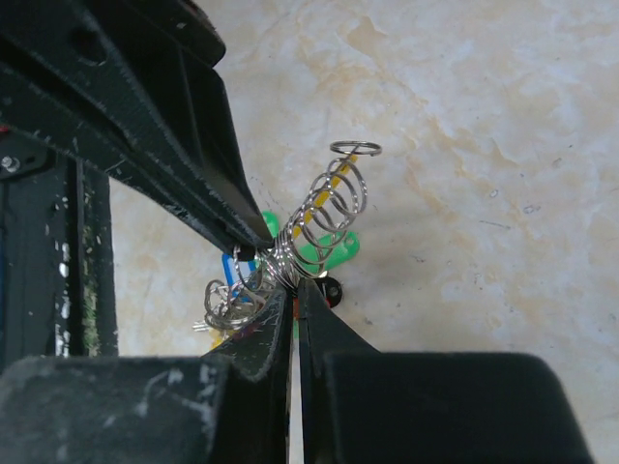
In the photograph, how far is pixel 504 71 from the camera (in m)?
0.279

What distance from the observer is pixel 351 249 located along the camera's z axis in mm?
262

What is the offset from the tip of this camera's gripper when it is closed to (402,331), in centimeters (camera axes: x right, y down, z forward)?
(6.4, 4.2, 9.7)

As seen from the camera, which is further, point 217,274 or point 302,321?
point 217,274

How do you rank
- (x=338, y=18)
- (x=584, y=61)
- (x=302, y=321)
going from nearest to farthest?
(x=302, y=321)
(x=584, y=61)
(x=338, y=18)

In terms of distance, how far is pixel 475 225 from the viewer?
0.254m

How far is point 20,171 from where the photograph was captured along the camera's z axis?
33.5 centimetres

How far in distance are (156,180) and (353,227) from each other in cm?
17.1

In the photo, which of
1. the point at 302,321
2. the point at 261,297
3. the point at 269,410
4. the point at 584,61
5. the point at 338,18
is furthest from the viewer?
the point at 338,18

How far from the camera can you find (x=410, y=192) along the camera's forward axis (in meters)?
0.269

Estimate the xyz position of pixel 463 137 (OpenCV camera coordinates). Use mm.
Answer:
(111, -70, 272)

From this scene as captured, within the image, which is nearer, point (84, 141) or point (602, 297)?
point (84, 141)

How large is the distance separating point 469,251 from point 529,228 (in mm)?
41

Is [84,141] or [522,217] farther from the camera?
[522,217]

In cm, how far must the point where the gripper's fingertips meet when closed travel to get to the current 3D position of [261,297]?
1.8

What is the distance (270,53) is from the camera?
12.87 inches

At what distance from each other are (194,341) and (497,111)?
27.5cm

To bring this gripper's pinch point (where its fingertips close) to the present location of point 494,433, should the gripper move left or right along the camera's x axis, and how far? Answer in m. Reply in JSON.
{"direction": "right", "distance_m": 0.019}

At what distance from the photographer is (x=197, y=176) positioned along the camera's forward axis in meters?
0.119

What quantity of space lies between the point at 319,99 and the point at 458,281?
176 millimetres

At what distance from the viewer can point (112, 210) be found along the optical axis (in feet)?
1.042

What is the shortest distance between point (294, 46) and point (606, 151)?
24.7cm

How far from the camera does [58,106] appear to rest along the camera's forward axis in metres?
0.105

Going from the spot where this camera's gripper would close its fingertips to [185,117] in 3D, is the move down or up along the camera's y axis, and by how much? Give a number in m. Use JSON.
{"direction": "up", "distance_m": 0.060}

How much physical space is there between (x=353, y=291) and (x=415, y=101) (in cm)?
15.2

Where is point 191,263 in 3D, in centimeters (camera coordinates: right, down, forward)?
(-9.0, 2.2, 28.9)

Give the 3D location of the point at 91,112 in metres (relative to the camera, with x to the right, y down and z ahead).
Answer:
(-0.064, -0.036, 0.110)
